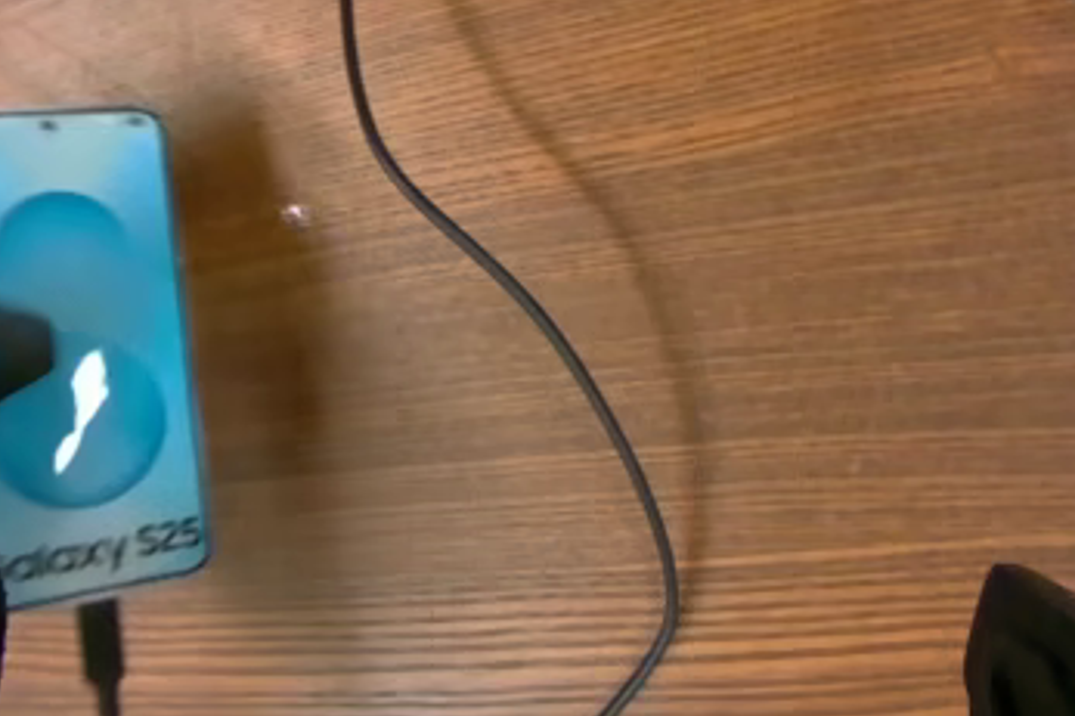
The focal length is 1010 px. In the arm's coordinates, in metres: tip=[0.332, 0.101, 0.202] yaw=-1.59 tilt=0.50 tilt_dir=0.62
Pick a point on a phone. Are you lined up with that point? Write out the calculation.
Phone: at (78, 463)
Going straight down, the gripper lands at: (713, 337)
Gap right in the image ≈ -0.175 m
Gap up in the image ≈ -0.038 m
Image right, in the arm's axes = (cos(yaw), sin(yaw)) = (cos(-1.59), sin(-1.59)) = (-0.019, -1.000)
Image up, in the arm's axes = (-sin(yaw), cos(yaw)) = (1.000, -0.019)
Move = gap right × image right + gap up × image up = -0.175 × (-0.019, -1.000) + (-0.038) × (1.000, -0.019) = (-0.035, 0.176) m
Target = tip + move = (0.332, 0.101) + (-0.035, 0.176) = (0.297, 0.277) m
Distance to move = √((-0.035)² + 0.176²) = 0.179 m
Lined up (within 0.02 m)? 0.179 ≥ 0.02, so no
